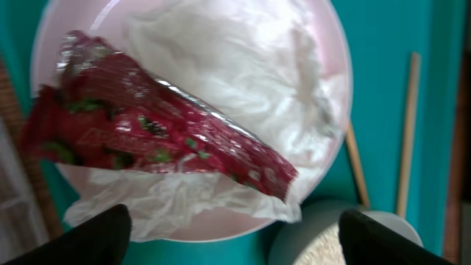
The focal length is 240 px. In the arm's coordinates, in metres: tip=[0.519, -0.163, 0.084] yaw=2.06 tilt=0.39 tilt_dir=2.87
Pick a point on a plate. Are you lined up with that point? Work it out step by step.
Plate: pixel (97, 17)
Where the gripper would land: (205, 163)
Offset right in the picture ≈ -0.059 m
Offset up in the picture ≈ 0.088 m
Picture right, in the arm's axes = (cos(yaw), sin(yaw)) = (cos(2.06), sin(2.06)) = (-0.470, 0.883)
Picture up, in the arm's axes = (-sin(yaw), cos(yaw)) = (-0.883, -0.470)
Move = offset right * picture right + offset up * picture up = -0.059 * (-0.470, 0.883) + 0.088 * (-0.883, -0.470) = (-0.050, -0.093) m
Target = tip + move = (0.519, -0.163) + (-0.050, -0.093) = (0.469, -0.256) m
Distance to move = sqrt((-0.050)^2 + (-0.093)^2) = 0.106 m
Lined up (within 0.02 m)? 0.106 >= 0.02, so no
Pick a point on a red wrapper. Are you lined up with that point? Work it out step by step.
Red wrapper: pixel (116, 122)
Where the gripper would land: (205, 163)
Offset right in the picture ≈ -0.047 m
Offset up in the picture ≈ 0.034 m
Picture right, in the arm's axes = (cos(yaw), sin(yaw)) = (cos(2.06), sin(2.06)) = (-0.470, 0.883)
Picture up, in the arm's axes = (-sin(yaw), cos(yaw)) = (-0.883, -0.470)
Move = offset right * picture right + offset up * picture up = -0.047 * (-0.470, 0.883) + 0.034 * (-0.883, -0.470) = (-0.008, -0.057) m
Target = tip + move = (0.519, -0.163) + (-0.008, -0.057) = (0.511, -0.220) m
Distance to move = sqrt((-0.008)^2 + (-0.057)^2) = 0.058 m
Lined up (within 0.02 m)? 0.058 >= 0.02, so no
